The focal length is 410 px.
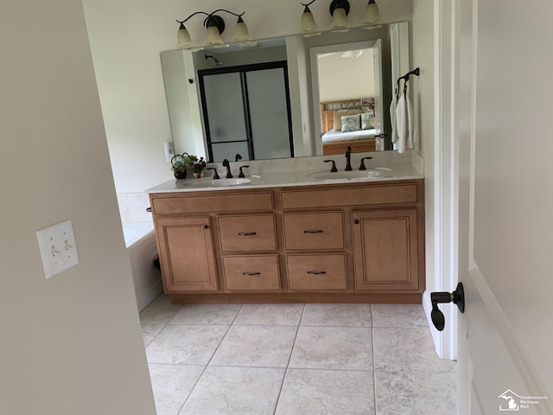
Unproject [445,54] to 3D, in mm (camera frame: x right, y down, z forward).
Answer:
(748, -675, 1831)

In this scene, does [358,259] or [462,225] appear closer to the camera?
[462,225]

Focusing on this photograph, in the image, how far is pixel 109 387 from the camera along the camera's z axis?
105 centimetres

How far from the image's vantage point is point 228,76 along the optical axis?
10.5ft

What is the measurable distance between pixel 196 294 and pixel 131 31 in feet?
6.86

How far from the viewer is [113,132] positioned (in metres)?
3.48

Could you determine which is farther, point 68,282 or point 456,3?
point 456,3

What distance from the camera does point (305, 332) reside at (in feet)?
8.48

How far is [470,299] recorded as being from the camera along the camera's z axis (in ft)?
2.76

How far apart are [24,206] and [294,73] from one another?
2573mm

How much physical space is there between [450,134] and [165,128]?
2289 millimetres

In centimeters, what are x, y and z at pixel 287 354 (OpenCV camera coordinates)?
(6, 84, 237)

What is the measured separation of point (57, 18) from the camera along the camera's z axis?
3.05ft

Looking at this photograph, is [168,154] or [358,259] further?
[168,154]

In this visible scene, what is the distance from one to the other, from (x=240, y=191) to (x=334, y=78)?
1.10 m

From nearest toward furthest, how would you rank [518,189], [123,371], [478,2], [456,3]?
[518,189] → [478,2] → [123,371] → [456,3]

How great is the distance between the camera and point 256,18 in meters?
3.03

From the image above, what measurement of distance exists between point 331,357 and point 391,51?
2.08 metres

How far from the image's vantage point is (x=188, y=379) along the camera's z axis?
2.21 meters

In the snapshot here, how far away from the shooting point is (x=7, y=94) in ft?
2.64

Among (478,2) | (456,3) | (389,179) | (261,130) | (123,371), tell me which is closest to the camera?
(478,2)

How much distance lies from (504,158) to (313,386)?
5.76ft

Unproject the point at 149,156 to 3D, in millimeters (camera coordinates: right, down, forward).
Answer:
(-1072, -425, 3479)
